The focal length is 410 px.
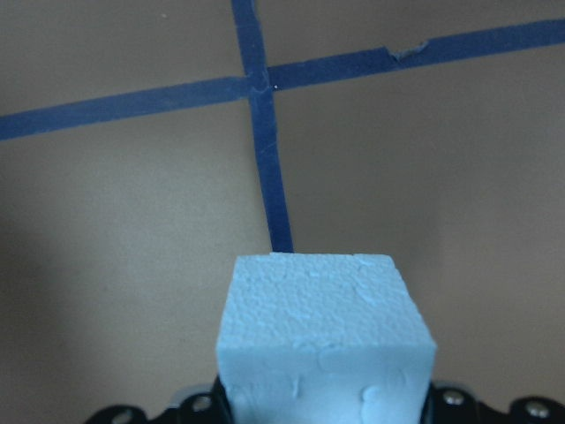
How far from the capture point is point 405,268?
0.641 feet

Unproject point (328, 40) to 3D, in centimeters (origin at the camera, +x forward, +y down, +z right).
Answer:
(16.2, -6.7, 1.6)

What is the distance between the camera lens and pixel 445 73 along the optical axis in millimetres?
167

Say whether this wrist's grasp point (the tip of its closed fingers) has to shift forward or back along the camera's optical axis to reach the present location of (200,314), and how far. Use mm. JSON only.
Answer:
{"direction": "forward", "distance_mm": 43}

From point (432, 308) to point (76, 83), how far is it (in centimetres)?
19.1

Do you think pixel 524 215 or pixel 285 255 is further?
pixel 524 215

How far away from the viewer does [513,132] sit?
6.87 inches

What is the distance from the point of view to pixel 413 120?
0.173 metres

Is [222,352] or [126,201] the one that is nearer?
[222,352]

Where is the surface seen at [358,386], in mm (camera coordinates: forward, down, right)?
(100, 43, 17)

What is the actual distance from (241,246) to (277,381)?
0.096m

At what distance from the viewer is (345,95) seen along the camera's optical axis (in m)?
0.169

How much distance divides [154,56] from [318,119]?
7.1cm

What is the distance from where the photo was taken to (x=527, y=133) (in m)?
0.175

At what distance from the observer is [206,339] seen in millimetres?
208

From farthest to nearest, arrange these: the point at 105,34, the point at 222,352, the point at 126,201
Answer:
1. the point at 126,201
2. the point at 105,34
3. the point at 222,352

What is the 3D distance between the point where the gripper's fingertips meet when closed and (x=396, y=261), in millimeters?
64

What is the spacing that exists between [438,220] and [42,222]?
7.14 inches

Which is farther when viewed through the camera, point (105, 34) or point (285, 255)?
point (105, 34)

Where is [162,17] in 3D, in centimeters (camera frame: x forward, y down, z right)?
(15.9, -7.5, -4.9)

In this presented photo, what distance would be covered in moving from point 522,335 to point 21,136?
25.5 centimetres

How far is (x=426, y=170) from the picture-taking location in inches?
7.08

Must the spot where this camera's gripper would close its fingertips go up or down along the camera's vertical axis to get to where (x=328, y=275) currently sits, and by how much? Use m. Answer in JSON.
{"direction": "up", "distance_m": 0.040}

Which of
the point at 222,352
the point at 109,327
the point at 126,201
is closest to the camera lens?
the point at 222,352

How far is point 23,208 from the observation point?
0.604 ft

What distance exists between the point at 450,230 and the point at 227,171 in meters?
0.106

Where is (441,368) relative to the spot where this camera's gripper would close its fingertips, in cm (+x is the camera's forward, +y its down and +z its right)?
(5.5, 2.4, 7.0)
